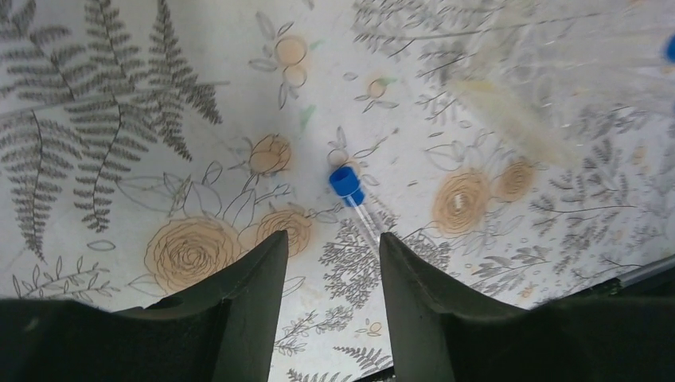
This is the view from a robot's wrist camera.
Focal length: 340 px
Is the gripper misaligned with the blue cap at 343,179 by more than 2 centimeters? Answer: no
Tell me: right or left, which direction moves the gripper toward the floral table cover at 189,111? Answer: left
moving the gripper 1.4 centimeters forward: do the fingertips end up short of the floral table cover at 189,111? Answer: yes
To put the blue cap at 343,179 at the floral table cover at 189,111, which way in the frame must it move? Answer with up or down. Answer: up
